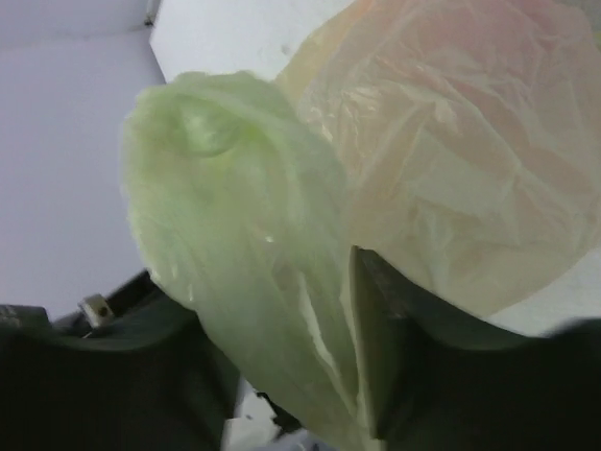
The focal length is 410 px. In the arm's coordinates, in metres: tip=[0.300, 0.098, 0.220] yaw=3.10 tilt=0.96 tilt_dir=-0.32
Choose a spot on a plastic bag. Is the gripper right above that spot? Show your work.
Plastic bag: at (234, 189)
Going straight down, the gripper lands at: (583, 107)
Gap right in the image ~ 0.010 m, after correcting for the viewing angle (in raw pixels, the point is left of the landing spot)
Gap up in the image ~ 0.043 m, after correcting for the viewing angle (in raw pixels, the point is below the landing spot)
Image right, in the arm's axes = (cos(yaw), sin(yaw)) = (cos(3.10), sin(3.10)) = (-0.999, 0.042)
Image up, in the arm's axes = (-sin(yaw), cos(yaw)) = (-0.042, -0.999)
Move = gap right * image right + gap up * image up = 0.010 * (-0.999, 0.042) + 0.043 * (-0.042, -0.999) = (-0.012, -0.043) m
New position = tip + move = (0.300, 0.098) + (-0.012, -0.043) = (0.288, 0.055) m
Distance to move = sqrt((-0.012)**2 + (-0.043)**2) = 0.045 m
Lined up (within 0.02 m)? 0.045 >= 0.02, so no
